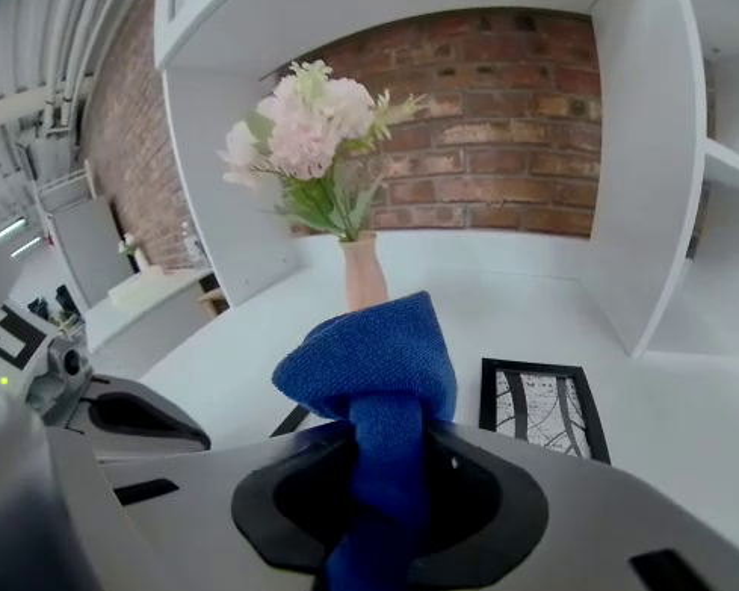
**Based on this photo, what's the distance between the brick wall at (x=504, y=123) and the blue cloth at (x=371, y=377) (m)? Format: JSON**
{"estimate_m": 0.518}

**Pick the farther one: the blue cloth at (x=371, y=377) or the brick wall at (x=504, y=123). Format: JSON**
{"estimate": "brick wall"}

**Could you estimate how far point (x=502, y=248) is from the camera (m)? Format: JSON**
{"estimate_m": 0.395}

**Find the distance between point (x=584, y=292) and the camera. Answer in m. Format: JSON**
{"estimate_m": 0.304}

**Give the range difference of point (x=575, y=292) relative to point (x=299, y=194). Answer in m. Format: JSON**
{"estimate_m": 0.113}

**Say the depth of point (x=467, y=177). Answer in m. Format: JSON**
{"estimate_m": 0.427}

